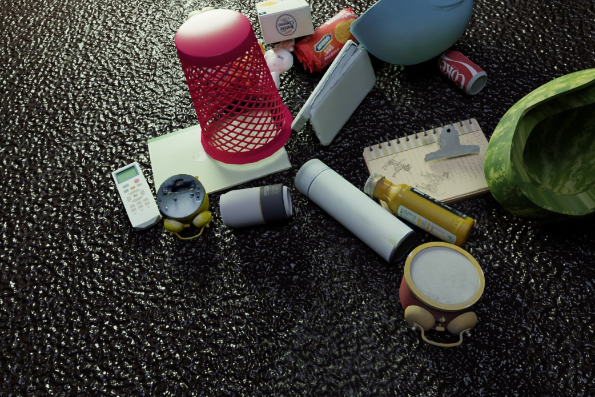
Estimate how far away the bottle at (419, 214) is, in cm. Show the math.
Opposite edges: (365, 182), (468, 235)
Actual span ≈ 19.1 cm
Span in the image = √((468 - 365)² + (235 - 182)²) = 116 px
Focal length ≈ 520 px
Distance from the camera = focal length × actual span / span in the image = 520 × 19.1 / 116 = 85.6 cm
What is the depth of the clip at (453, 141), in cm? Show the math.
Opposite edges: (424, 158), (480, 148)
Actual span ≈ 10.1 cm
Span in the image = √((480 - 424)² + (158 - 148)²) = 57 px
Distance from the camera = focal length × actual span / span in the image = 520 × 10.1 / 57 = 92.1 cm
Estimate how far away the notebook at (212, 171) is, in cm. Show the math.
Opposite edges: (155, 188), (284, 148)
Actual span ≈ 26.1 cm
Span in the image = √((284 - 155)² + (188 - 148)²) = 135 px
Distance from the camera = focal length × actual span / span in the image = 520 × 26.1 / 135 = 100.5 cm
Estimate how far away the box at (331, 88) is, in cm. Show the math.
Opposite edges: (356, 45), (297, 132)
Actual span ≈ 20.3 cm
Span in the image = √((356 - 297)² + (132 - 45)²) = 105 px
Distance from the camera = focal length × actual span / span in the image = 520 × 20.3 / 105 = 100.5 cm
